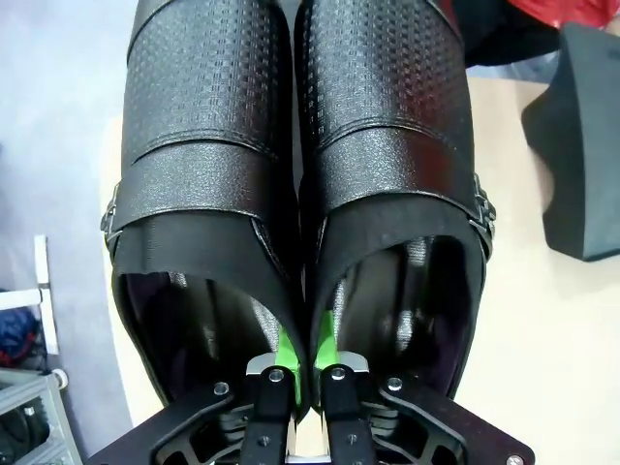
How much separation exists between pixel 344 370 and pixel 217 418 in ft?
0.14

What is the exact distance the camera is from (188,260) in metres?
0.10

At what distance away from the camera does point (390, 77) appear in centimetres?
11.0

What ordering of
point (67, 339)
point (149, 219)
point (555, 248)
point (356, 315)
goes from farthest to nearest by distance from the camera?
point (67, 339)
point (555, 248)
point (356, 315)
point (149, 219)

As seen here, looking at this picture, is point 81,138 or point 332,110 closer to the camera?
point 332,110

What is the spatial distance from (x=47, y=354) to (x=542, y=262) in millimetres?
1746

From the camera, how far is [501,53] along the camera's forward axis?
0.59 metres

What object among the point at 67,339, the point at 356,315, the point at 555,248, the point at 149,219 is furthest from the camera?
the point at 67,339

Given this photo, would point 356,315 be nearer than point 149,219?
No

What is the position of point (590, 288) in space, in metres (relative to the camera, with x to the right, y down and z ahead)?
(0.354, 0.063, 0.338)

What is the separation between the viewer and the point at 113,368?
3.990 ft

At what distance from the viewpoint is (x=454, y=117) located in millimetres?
115

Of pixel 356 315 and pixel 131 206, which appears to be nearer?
pixel 131 206

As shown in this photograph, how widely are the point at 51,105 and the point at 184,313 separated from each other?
1.76m

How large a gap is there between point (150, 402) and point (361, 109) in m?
0.36

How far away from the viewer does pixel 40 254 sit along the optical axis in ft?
4.03

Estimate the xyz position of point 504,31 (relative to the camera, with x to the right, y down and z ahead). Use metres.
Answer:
(0.358, -0.379, 0.496)

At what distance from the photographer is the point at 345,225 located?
106 millimetres

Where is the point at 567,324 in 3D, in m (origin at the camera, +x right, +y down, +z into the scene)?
(0.311, 0.104, 0.335)

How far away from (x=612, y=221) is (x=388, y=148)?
341 mm

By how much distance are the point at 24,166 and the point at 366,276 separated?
180.5cm

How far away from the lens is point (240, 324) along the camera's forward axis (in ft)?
0.45

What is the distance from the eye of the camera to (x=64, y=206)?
124.8 centimetres
